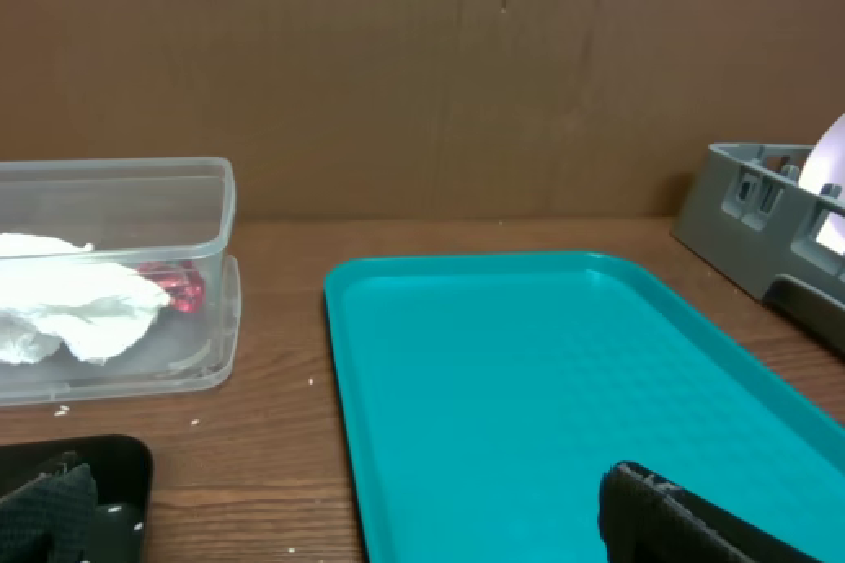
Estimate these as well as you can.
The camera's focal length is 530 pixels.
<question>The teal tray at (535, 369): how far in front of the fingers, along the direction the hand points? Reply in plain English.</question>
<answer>Counting only the direction the gripper points, the teal tray at (535, 369) is ahead of the jaw tips by 254 mm.</answer>
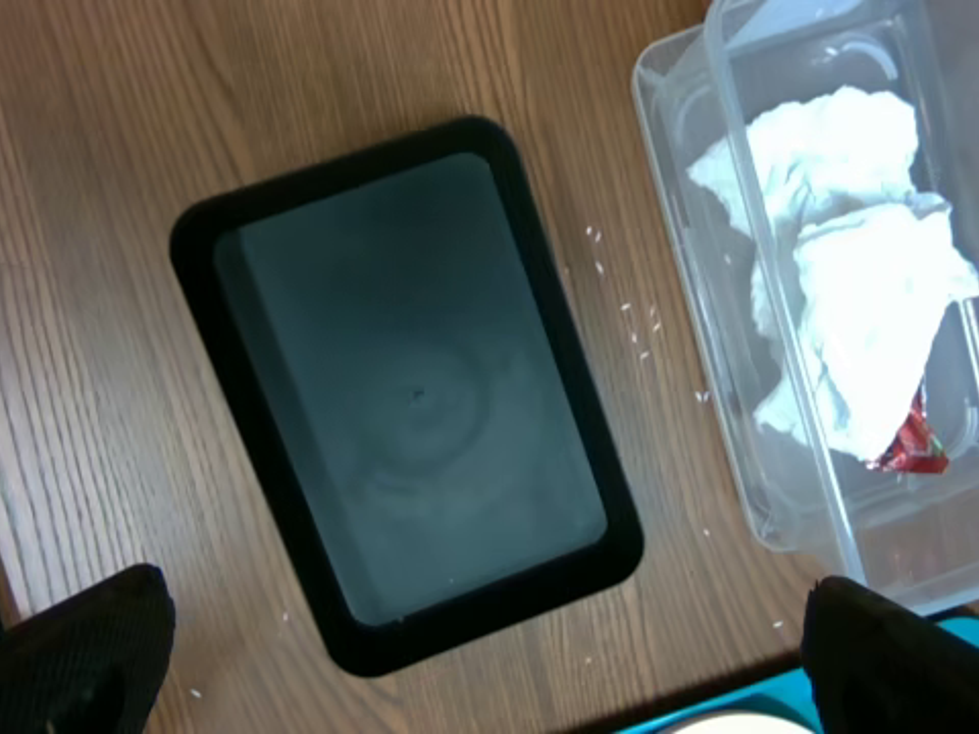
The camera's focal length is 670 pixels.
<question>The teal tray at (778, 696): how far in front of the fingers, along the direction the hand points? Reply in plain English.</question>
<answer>Counting only the direction the gripper points, the teal tray at (778, 696) is ahead of the jaw tips by 224 mm.</answer>
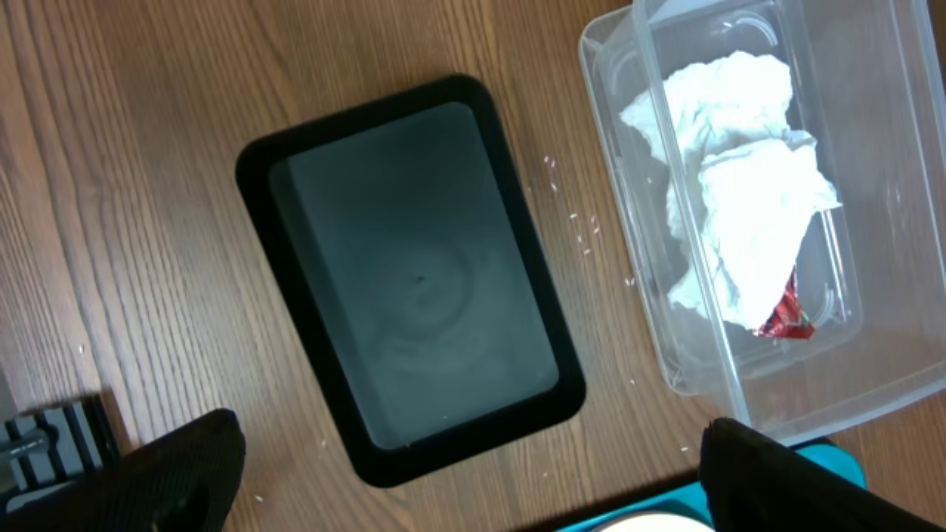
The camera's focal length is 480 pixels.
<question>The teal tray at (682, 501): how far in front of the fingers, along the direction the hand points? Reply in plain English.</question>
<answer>Counting only the direction the gripper points, the teal tray at (682, 501) is ahead of the jaw tips by 222 mm.</answer>
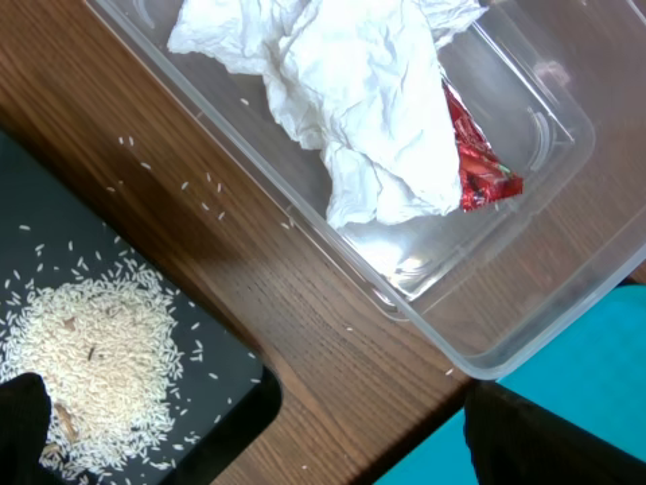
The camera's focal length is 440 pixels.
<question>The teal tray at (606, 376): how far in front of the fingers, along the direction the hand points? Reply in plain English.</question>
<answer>Counting only the direction the gripper points, the teal tray at (606, 376) is ahead of the jaw tips by 178 mm.</answer>
